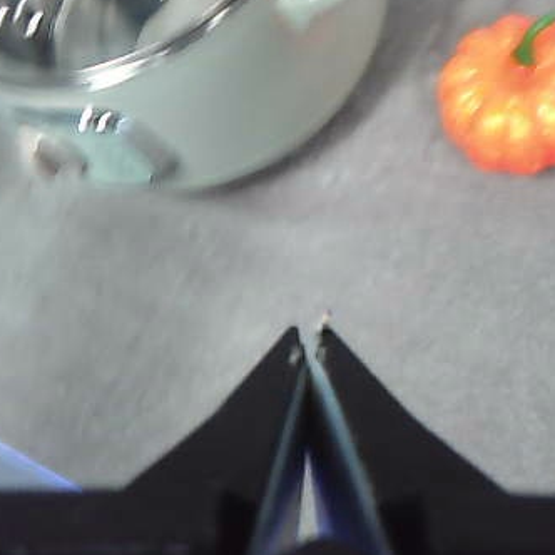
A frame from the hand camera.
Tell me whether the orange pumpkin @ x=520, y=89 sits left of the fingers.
Nope
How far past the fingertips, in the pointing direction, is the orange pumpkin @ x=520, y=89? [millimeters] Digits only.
244
